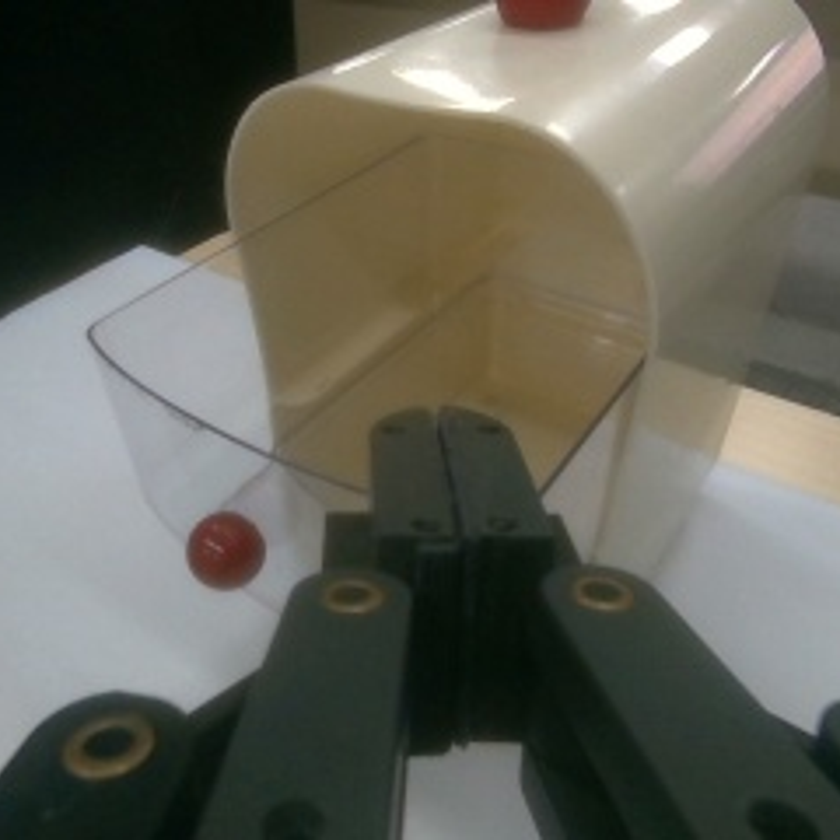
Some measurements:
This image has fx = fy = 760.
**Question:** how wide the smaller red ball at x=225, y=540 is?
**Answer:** It measures about 16 mm.

